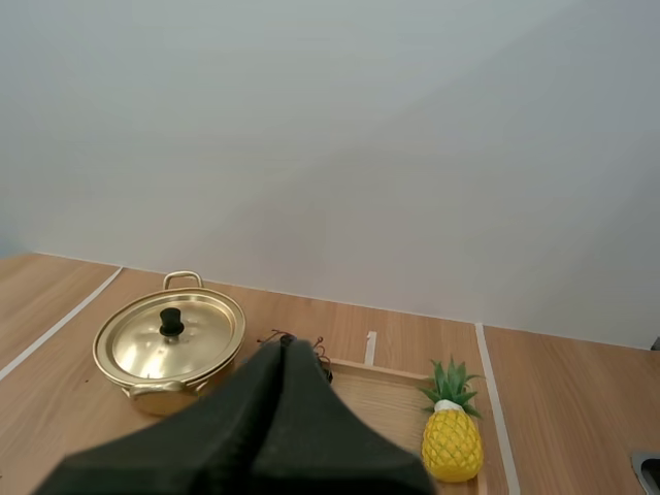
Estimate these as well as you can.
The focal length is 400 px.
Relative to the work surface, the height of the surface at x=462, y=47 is 39 centimetres.
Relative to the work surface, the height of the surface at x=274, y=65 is 35 centimetres.
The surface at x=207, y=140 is 25 centimetres above the work surface.
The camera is 41 centimetres above the work surface.
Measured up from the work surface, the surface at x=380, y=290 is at 4 centimetres.
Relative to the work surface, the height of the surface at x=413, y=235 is 14 centimetres.
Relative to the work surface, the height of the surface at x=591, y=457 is 0 centimetres.
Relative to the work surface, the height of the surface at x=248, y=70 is 34 centimetres.
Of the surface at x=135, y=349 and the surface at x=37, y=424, the surface at x=37, y=424 is lower.
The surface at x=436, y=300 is 3 centimetres above the work surface.
